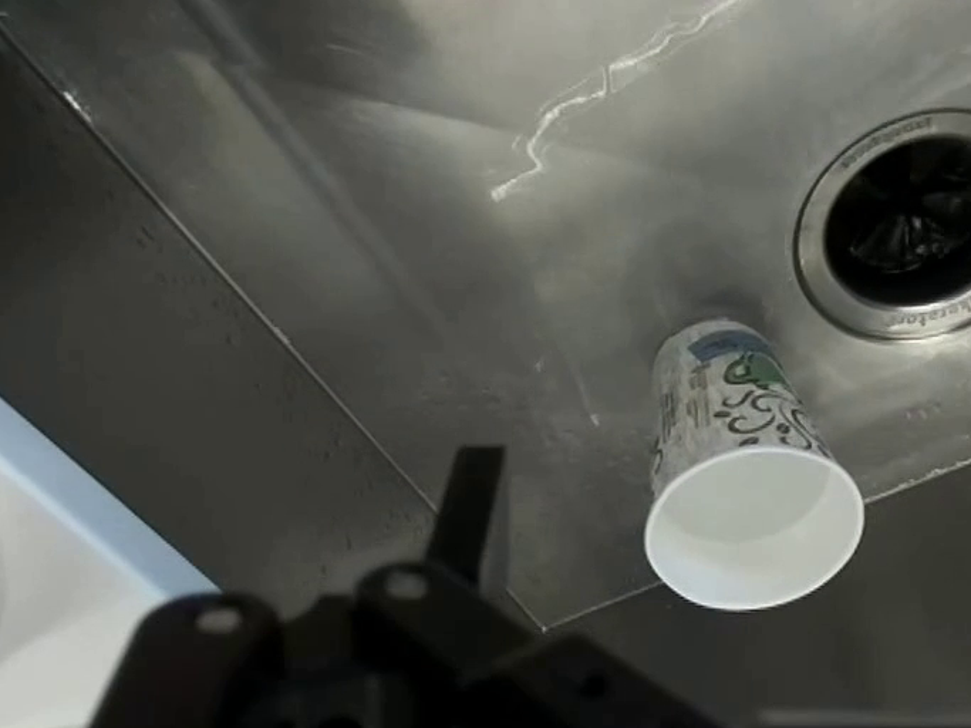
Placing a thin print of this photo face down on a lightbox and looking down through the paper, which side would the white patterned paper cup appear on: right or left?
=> left
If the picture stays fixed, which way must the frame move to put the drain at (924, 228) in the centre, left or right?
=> right
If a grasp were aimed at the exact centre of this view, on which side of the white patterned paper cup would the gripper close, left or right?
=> left
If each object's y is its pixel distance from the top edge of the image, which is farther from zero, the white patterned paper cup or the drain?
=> the white patterned paper cup
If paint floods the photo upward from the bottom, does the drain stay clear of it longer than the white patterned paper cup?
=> yes
